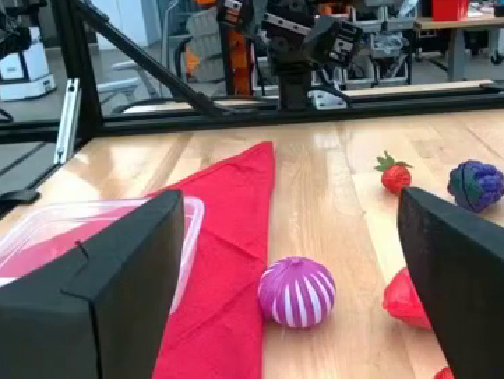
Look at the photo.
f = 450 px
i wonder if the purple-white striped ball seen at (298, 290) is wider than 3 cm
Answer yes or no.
Yes.
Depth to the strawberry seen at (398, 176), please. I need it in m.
0.49 m, roughly.
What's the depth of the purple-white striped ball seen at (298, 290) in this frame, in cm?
31 cm, roughly.
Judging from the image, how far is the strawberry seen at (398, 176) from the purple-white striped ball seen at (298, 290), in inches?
Looks like 9 in.
